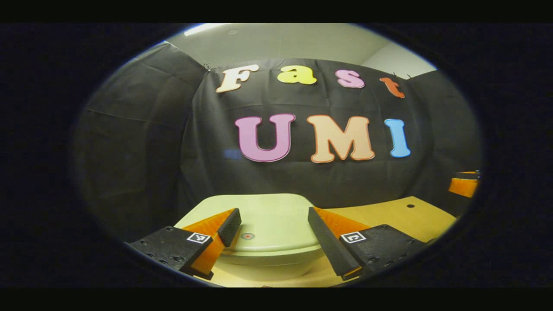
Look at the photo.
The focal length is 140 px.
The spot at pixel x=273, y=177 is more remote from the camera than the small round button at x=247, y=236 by 56.0 centimeters.
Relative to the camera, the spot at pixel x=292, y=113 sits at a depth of 64.6 centimeters.
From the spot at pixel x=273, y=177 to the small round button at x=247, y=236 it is 56.1 centimeters.
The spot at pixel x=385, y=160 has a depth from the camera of 58.2 centimeters.
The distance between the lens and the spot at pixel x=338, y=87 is 63.6 centimeters.
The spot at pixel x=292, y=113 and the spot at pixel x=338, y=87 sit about 35.2 centimeters from each other.
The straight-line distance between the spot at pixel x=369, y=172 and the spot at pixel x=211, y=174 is 89.9 centimeters.
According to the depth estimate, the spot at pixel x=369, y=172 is 61.5 centimeters from the camera.
